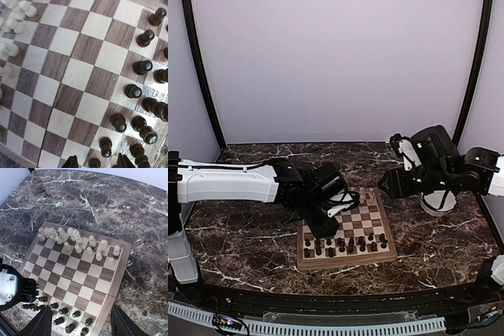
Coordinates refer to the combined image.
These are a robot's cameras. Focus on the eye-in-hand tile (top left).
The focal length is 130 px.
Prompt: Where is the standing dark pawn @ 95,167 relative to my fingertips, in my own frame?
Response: 0.2 centimeters left / 4.9 centimeters down / 2.6 centimeters forward

